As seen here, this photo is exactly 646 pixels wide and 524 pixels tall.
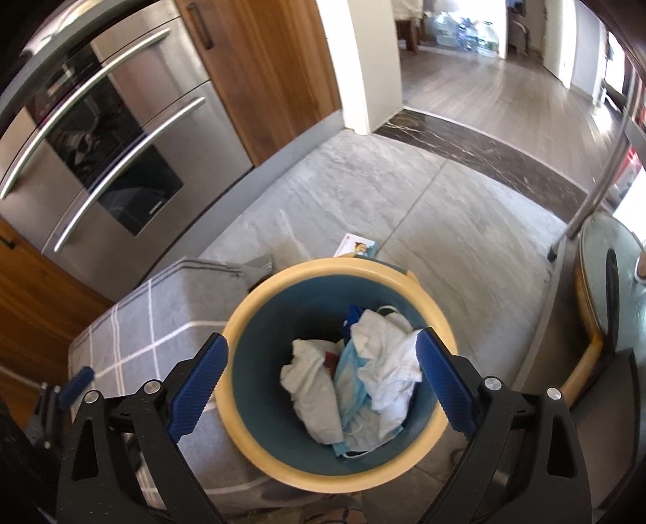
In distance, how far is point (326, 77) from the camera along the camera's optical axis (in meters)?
0.683

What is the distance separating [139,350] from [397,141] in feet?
3.186

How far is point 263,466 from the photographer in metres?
0.183

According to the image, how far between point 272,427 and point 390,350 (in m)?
0.179

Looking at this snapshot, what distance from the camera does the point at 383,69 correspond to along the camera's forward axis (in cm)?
69.5

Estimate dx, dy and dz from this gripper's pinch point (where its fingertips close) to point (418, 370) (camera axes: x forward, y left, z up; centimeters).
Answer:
(10.6, -10.0, -7.4)

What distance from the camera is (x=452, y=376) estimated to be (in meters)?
0.074

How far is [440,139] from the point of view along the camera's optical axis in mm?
769

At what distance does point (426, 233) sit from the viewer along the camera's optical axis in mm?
590

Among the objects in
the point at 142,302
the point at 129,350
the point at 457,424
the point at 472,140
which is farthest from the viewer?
the point at 472,140

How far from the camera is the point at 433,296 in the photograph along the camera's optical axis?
508 mm

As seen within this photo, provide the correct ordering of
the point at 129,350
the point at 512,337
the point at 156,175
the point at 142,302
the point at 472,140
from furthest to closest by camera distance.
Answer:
the point at 472,140 → the point at 156,175 → the point at 512,337 → the point at 142,302 → the point at 129,350

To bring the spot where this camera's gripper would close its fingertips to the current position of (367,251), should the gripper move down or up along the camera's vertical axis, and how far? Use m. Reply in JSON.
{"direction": "up", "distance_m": 0.071}

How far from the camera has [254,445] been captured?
0.201 metres

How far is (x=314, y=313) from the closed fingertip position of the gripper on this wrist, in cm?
23.7

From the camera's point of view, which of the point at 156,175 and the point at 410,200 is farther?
the point at 410,200

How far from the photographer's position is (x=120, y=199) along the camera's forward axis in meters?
0.431

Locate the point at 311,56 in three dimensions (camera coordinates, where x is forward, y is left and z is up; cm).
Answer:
(58.4, 4.0, 67.6)

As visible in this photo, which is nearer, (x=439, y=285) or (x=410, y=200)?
(x=439, y=285)

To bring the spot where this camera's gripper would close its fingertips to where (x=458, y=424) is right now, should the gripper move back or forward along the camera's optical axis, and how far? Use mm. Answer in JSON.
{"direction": "back", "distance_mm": 65}

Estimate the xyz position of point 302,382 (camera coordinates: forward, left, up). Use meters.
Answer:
(0.317, 0.029, -0.160)

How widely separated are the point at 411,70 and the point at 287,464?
195.3cm

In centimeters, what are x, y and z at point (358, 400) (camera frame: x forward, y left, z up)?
(30.0, -4.7, -18.1)

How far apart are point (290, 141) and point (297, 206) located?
0.780ft

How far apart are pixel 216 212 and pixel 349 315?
53.6 centimetres

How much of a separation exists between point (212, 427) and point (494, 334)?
1.799 feet

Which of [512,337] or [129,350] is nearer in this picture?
[129,350]
